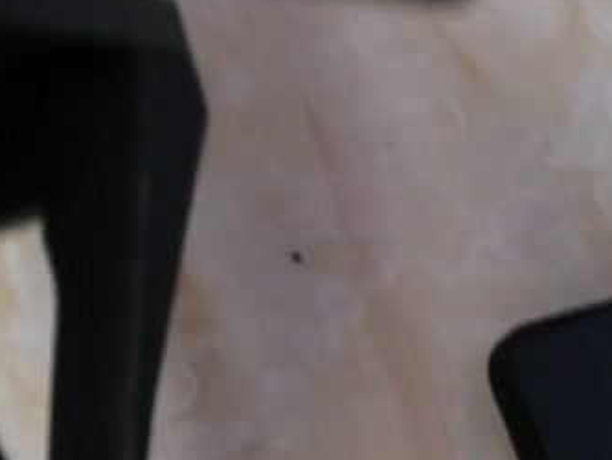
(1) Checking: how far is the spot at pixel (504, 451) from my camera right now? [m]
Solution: about 0.263 m
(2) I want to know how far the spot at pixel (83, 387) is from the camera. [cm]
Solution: about 11.3 cm
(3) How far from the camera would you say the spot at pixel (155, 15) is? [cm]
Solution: about 11.8 cm
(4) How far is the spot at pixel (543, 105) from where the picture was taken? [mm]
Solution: about 327 mm
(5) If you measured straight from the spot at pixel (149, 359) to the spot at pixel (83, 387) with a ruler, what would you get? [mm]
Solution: about 9 mm
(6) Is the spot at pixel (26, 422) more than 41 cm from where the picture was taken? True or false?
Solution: false
